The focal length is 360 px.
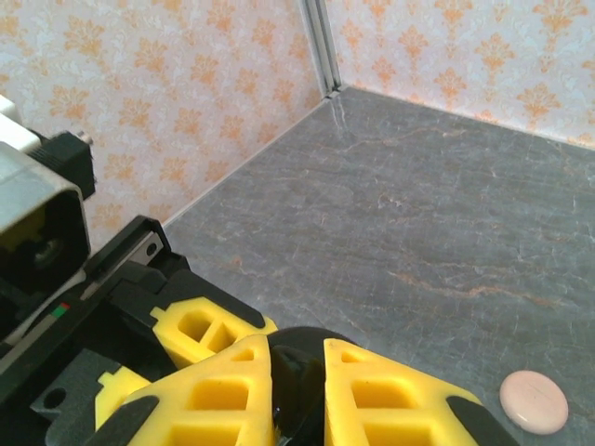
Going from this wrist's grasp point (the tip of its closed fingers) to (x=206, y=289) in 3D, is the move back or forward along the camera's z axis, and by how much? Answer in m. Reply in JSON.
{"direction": "forward", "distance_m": 0.043}

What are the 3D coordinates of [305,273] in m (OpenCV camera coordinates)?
(0.005, 0.071, 0.481)

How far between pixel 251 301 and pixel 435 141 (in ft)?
1.249

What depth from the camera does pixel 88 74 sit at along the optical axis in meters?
0.534

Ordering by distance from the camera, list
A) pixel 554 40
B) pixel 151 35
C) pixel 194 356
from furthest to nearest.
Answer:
pixel 151 35
pixel 554 40
pixel 194 356

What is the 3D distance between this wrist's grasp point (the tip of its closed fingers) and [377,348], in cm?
32.4

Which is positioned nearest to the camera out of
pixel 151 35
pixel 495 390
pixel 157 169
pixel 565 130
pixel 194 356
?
pixel 194 356

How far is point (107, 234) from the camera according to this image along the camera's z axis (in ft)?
2.145

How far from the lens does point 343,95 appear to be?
0.758 metres

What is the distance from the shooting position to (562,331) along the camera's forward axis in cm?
35.1

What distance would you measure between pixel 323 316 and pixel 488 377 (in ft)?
0.592

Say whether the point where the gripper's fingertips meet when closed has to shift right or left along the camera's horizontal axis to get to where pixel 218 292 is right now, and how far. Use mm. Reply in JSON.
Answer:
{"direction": "left", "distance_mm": 32}

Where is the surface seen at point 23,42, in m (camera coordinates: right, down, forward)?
(-0.364, -0.233, 0.472)

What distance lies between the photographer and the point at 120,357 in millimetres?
138

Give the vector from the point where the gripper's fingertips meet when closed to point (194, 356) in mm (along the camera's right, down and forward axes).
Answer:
(-36, 11, 28)

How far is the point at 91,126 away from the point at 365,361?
24.48 inches

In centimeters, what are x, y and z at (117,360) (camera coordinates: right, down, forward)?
(-7.0, 5.3, 13.8)

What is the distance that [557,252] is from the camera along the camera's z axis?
0.405 meters

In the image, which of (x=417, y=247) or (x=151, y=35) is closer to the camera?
(x=417, y=247)

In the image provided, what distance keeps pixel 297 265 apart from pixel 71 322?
381 millimetres

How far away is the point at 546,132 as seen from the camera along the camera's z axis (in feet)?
1.794

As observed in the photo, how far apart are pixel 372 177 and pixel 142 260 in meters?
0.458

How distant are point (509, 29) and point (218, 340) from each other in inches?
22.50

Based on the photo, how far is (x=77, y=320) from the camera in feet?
0.398

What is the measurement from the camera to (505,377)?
0.339 meters

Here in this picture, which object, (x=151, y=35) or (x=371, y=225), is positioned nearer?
(x=371, y=225)

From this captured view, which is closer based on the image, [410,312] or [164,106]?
[410,312]
